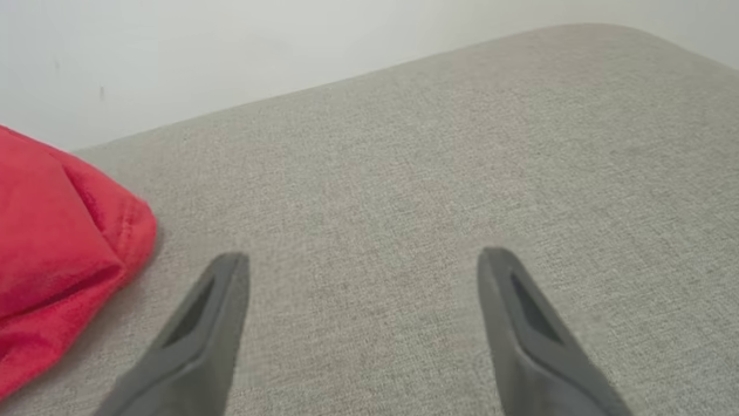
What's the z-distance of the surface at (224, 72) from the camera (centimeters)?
59.9 cm
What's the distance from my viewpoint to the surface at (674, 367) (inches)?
7.1 in
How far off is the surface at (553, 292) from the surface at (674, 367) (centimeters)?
5.0 cm
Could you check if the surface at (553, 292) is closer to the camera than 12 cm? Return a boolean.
false
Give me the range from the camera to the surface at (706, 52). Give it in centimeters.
66.9 cm
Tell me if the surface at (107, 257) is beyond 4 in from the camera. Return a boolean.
true
